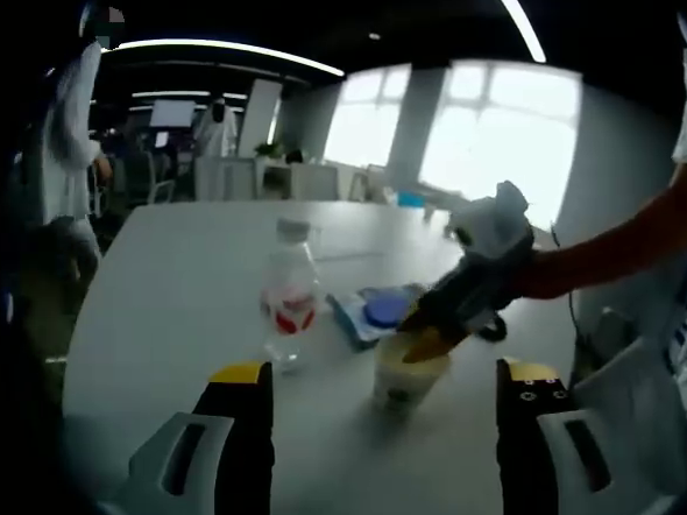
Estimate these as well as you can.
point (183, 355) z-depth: 24.6 centimeters
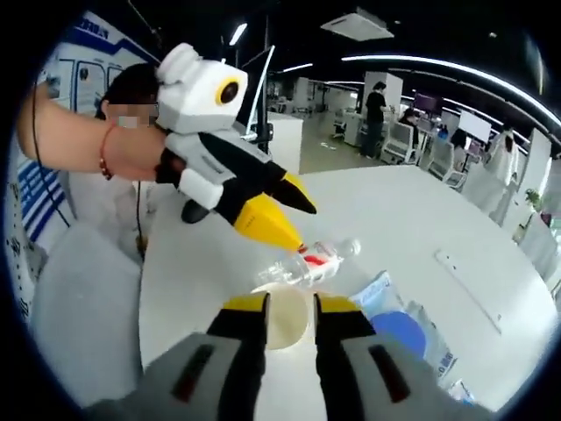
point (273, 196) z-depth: 18.5 centimeters
